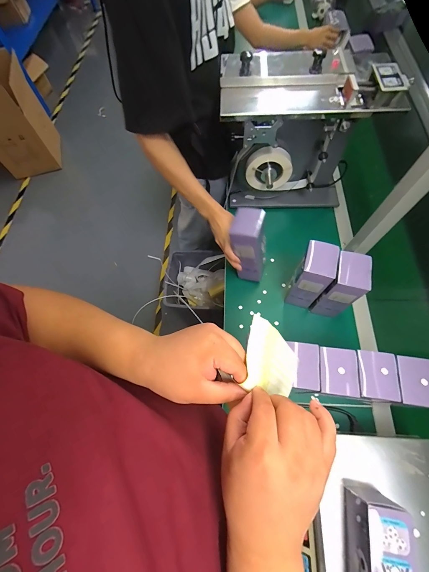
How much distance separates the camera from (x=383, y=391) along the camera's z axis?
443 mm

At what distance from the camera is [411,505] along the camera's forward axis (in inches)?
17.26

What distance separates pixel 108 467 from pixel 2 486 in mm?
71

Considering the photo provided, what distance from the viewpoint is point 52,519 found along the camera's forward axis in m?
0.162

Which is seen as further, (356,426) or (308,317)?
(308,317)

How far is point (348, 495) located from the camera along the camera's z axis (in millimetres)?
444

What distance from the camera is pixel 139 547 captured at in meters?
0.187

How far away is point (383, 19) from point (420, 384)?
171.5 cm

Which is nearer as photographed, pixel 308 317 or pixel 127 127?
pixel 127 127

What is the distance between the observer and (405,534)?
0.365 m

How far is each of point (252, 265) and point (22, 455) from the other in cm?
55.1

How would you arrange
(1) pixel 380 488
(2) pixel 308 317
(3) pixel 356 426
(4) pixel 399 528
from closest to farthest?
(4) pixel 399 528, (1) pixel 380 488, (3) pixel 356 426, (2) pixel 308 317

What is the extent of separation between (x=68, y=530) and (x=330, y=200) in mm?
904

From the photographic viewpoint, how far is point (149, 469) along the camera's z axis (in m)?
0.229

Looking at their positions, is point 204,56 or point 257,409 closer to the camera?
point 257,409

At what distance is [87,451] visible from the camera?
0.198 metres

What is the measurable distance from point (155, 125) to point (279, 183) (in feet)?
1.236

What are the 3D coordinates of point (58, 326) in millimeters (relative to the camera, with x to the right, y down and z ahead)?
(-205, 53, 334)

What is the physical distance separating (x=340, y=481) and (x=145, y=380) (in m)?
0.455

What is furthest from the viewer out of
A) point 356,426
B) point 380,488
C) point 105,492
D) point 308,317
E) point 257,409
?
point 308,317

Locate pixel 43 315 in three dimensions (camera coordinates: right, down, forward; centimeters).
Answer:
(-22.2, 3.9, 32.9)

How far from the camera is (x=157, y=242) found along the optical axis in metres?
2.014

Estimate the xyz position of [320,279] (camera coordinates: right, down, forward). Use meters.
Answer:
(0.227, -0.013, 0.541)
